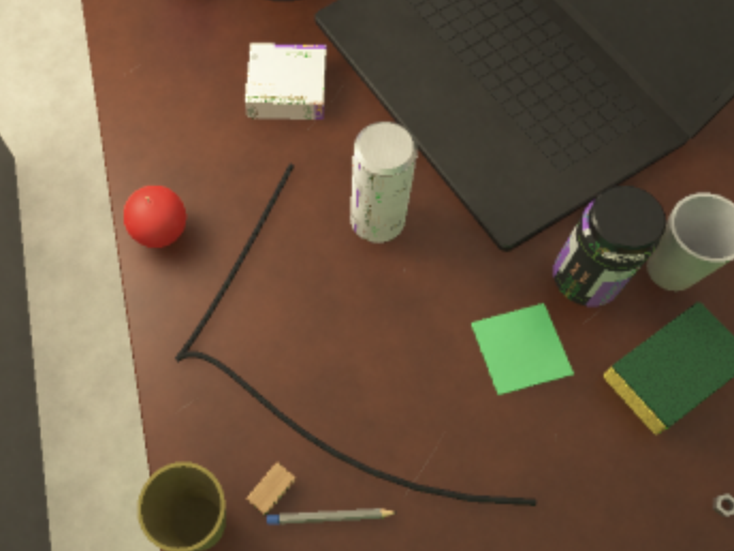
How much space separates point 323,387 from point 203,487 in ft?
0.470

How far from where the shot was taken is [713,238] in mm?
781

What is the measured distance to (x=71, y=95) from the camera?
6.097 ft

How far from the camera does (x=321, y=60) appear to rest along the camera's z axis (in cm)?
86.4

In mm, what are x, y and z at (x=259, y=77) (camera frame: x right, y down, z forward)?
(-112, -203, 852)

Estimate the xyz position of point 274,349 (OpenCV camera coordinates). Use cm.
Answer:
(-8.6, 6.8, 76.5)

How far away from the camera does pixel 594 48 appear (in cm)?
90.3

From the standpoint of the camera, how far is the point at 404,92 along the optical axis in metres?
0.871

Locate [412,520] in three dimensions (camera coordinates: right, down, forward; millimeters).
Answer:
(38, 207, 709)

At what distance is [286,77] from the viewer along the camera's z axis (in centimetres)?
85.3

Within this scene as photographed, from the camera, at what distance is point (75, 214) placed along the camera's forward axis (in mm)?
1735

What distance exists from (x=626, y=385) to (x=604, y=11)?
396 mm

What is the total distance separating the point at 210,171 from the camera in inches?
33.00

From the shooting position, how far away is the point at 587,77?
2.910ft

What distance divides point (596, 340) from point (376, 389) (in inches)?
8.12
